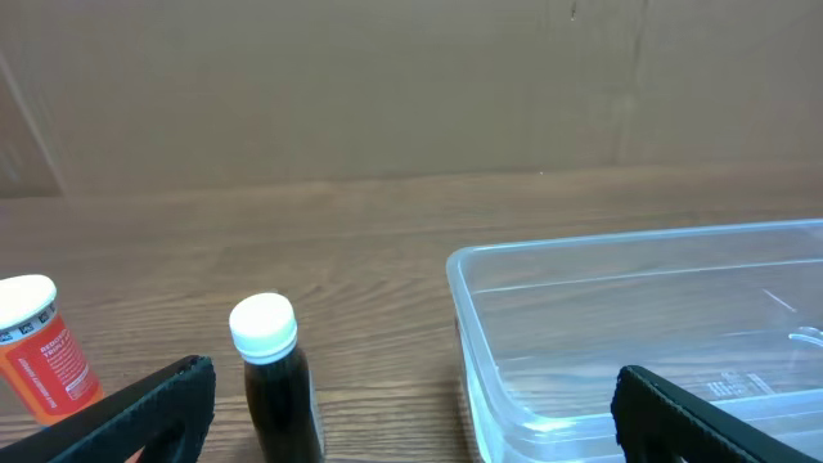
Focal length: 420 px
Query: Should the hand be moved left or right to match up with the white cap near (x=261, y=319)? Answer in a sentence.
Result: With the gripper as reference, the white cap near (x=261, y=319) sits to the left.
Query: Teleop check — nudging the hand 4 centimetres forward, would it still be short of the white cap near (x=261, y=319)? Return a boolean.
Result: true
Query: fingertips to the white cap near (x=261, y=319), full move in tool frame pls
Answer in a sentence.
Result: Measured from the fingertips in the gripper's frame, the white cap near (x=261, y=319) lies 7.2 centimetres to the left, 5.3 centimetres down and 9.0 centimetres forward.
